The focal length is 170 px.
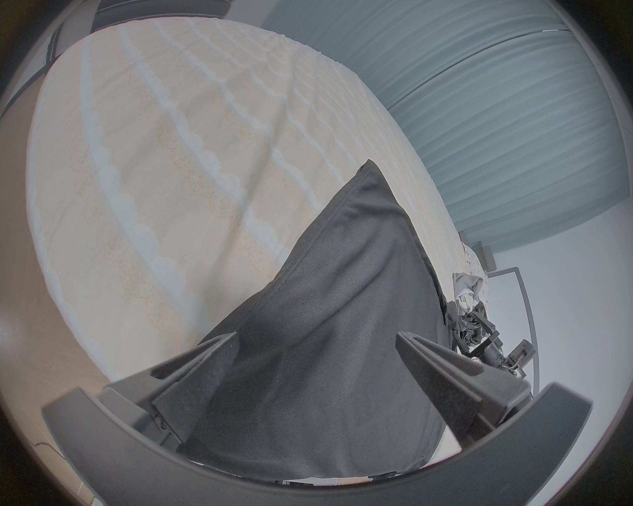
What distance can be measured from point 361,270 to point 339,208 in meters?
0.078

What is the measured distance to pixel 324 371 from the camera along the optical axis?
0.129 metres

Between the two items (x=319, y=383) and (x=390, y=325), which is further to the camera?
(x=390, y=325)

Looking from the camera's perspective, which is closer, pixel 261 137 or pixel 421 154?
pixel 261 137

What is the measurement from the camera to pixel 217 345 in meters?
0.072

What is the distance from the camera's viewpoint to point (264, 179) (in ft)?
0.497

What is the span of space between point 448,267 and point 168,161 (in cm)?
77.9

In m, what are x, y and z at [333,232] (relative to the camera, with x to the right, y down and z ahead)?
(0.020, -0.022, 0.184)

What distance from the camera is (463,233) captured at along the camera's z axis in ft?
4.582

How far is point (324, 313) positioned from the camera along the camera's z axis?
0.145 m

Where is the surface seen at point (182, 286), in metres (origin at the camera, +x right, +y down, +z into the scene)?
(-0.084, 0.021, 0.091)

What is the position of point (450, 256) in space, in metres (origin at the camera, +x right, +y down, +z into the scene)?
(0.606, 0.017, 0.643)

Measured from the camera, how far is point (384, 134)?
517mm

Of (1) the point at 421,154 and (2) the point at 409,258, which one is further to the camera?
(1) the point at 421,154

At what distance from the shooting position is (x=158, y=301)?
0.080 meters

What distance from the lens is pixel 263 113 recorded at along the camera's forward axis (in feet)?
0.562

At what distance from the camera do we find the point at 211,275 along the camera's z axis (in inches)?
4.11

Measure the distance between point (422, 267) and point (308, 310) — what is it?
298 mm

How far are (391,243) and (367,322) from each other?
13.9 cm

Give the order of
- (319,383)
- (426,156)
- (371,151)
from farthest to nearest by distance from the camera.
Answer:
(426,156) > (371,151) > (319,383)

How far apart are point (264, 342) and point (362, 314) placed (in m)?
0.111

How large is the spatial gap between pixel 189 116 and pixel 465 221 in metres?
1.995

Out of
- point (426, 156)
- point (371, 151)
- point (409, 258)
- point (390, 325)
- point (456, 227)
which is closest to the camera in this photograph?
point (390, 325)
